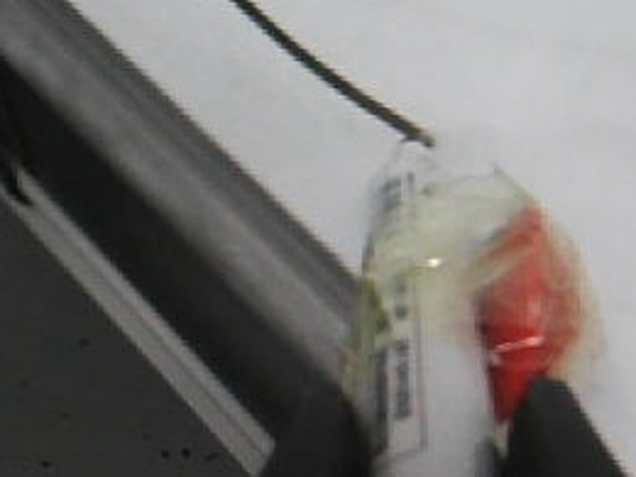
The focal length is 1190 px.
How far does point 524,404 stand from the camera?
4.28 inches

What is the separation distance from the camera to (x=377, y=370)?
0.12 metres

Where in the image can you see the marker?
(434, 399)

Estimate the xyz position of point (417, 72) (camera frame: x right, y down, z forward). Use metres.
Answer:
(0.018, -0.030, 0.214)

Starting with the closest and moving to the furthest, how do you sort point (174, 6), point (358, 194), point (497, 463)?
point (497, 463)
point (358, 194)
point (174, 6)

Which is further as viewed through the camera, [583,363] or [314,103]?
[314,103]

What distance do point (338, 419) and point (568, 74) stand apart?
108mm

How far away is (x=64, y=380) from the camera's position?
118.3cm

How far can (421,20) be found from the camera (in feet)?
0.70

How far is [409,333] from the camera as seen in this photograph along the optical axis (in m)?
0.13

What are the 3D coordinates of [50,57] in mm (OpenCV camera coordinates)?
(-57, -39, 261)

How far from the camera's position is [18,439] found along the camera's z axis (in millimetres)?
1158

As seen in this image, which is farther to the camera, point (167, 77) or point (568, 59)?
point (167, 77)

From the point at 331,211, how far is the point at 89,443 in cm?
96.6

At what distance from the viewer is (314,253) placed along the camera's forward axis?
0.23 metres

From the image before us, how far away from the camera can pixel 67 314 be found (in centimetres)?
121.7

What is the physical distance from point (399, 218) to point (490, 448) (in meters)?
0.05

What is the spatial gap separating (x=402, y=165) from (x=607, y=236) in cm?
4.2
